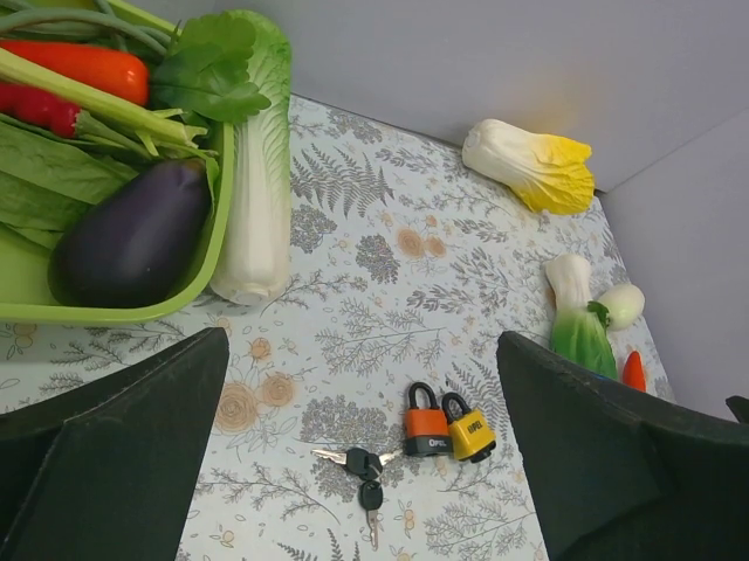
1. Which wording, farther from or closer to, turns 'the eggplant is ___ the lens than the yellow padlock at pixel (469,428)' into an incorrect statement? Return JSON.
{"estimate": "farther from"}
2. If the eggplant is tapped gently on its left side as the camera sees it, so it shifts a bit, are the orange padlock at pixel (425,423) and the eggplant further apart or closer together afterwards? Return JSON.
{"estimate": "closer together"}
3. Suppose a pointer is wrongly resting on the eggplant instead of the orange padlock at pixel (425,423). To fix it, should it slide left or right in the picture? Return JSON.
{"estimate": "right"}
4. In a Cartesian frame with y pointing up over the image, would subtracting the y of the eggplant from the y of the orange padlock at pixel (425,423) give a negative or positive number? Return JSON.
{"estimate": "negative"}
5. Would the eggplant lead if the yellow padlock at pixel (469,428) and the eggplant got reeled in toward the camera together? Return JSON.
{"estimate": "yes"}
